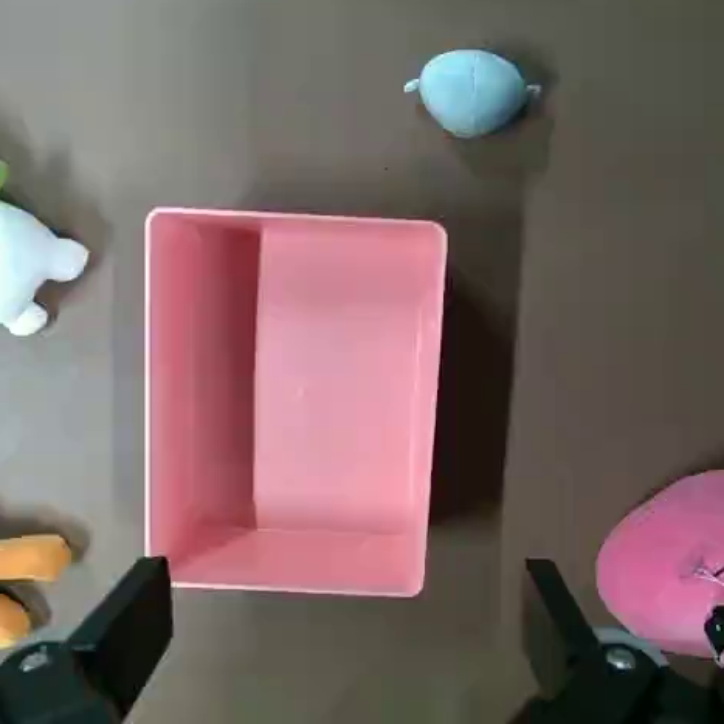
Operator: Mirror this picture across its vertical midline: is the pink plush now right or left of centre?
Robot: Left
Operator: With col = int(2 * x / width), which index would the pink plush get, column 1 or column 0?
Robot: Column 1
